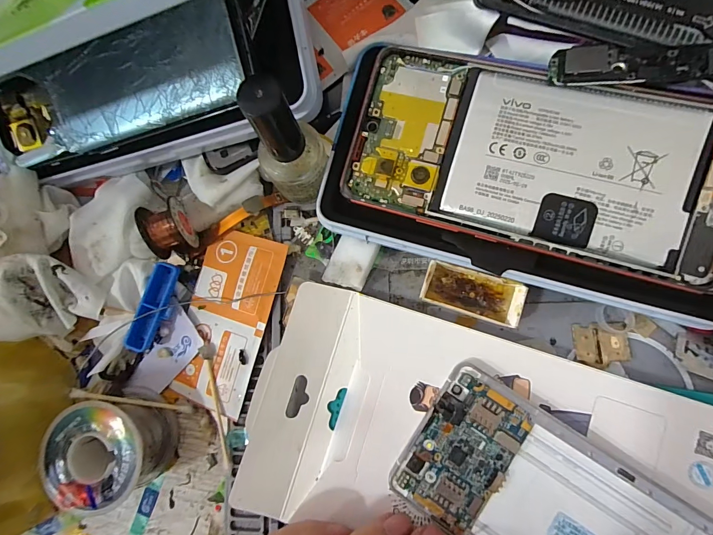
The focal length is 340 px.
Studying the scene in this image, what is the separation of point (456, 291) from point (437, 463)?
0.270ft

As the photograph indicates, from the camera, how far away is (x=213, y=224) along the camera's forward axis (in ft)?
0.650

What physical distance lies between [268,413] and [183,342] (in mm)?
69

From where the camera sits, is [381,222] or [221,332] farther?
[221,332]

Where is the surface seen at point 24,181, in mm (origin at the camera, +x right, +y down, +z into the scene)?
(-185, -48, 190)

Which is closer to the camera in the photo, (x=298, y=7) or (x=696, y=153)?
(x=696, y=153)

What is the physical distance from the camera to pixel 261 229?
19.9 centimetres

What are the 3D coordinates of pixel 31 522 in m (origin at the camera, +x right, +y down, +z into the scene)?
(-0.184, 0.144, 0.193)

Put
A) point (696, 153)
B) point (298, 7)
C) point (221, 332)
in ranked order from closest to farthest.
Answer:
1. point (696, 153)
2. point (298, 7)
3. point (221, 332)

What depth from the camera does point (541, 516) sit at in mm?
155

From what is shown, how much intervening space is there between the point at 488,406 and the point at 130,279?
206mm

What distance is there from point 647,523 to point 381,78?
9.20 inches

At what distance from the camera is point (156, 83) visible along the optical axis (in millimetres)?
162

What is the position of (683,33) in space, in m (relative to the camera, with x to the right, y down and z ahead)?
(0.137, -0.098, 0.143)

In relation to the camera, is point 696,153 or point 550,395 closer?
point 696,153

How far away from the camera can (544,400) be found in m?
0.165

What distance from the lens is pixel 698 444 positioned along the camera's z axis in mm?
154

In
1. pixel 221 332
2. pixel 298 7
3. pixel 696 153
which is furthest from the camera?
pixel 221 332

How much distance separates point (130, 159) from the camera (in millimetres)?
188

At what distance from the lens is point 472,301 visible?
0.174 m

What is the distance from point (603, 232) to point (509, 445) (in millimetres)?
103

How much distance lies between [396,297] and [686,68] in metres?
0.152

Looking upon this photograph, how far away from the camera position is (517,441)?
6.17 inches
